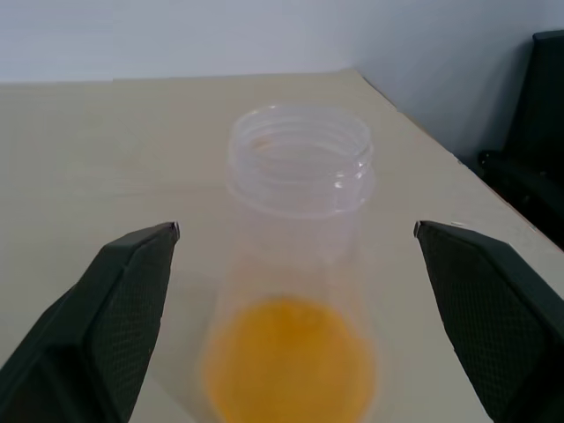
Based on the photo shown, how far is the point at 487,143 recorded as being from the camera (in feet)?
2.849

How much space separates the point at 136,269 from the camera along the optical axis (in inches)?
2.81

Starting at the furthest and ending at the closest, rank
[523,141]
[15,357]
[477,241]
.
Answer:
[523,141], [477,241], [15,357]

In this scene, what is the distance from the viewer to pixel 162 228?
0.090 metres

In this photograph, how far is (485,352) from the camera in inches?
2.74

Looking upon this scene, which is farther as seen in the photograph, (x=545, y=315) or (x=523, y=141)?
(x=523, y=141)

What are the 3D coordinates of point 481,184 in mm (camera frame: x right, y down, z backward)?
(217, -28, -367)

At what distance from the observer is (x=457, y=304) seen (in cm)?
8.0

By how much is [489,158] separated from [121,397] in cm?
93.2

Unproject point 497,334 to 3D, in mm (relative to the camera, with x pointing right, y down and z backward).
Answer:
(42, 24, -66)

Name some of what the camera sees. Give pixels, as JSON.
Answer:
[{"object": "orange liquid", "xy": [291, 361]}]

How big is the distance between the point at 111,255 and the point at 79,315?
0.052 ft

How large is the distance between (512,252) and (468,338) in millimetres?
21

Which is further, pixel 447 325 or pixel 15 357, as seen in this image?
pixel 447 325

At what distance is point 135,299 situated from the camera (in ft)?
0.231

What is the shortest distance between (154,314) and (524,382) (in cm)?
7.6

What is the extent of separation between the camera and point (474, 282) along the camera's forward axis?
7.3cm

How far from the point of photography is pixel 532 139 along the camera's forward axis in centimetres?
80.6
